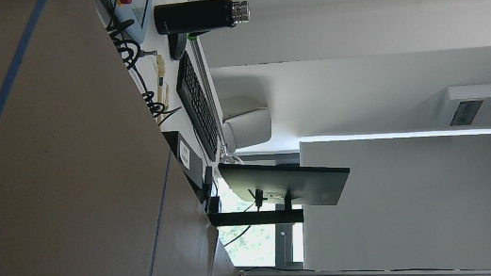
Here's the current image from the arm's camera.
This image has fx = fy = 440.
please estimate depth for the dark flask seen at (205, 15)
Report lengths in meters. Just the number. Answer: 1.038
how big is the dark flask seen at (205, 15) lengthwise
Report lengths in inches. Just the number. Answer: 8.8
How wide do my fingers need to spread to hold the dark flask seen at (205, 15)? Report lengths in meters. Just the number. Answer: 0.068
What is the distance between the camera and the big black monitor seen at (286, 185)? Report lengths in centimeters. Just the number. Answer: 116.7
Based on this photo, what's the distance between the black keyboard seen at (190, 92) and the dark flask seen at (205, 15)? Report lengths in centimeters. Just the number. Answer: 28.9
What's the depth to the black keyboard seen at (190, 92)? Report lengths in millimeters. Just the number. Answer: 1287
